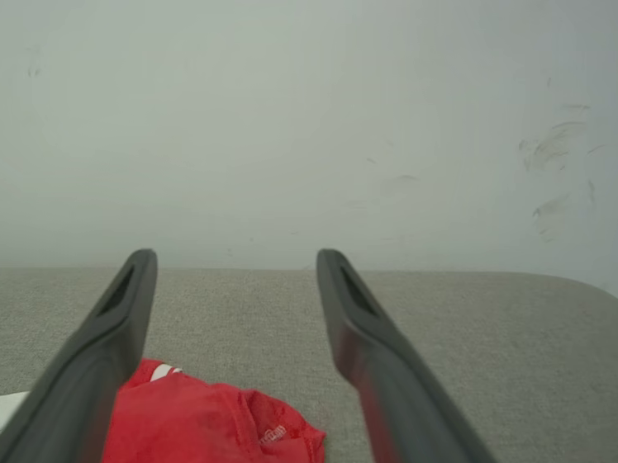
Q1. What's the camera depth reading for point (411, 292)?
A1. Approx. 467 mm

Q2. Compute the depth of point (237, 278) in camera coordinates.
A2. Approx. 485 mm

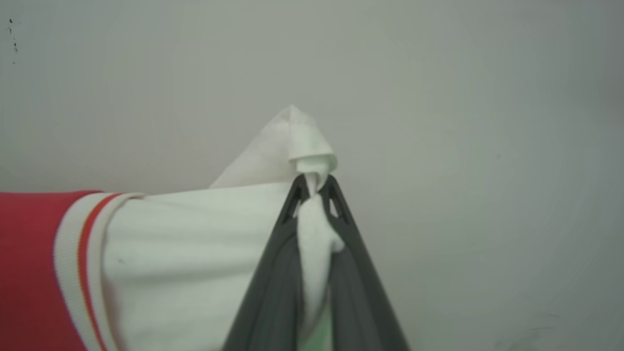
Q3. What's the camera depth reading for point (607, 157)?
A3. Approx. 316 mm

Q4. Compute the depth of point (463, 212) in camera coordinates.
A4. Approx. 340 mm

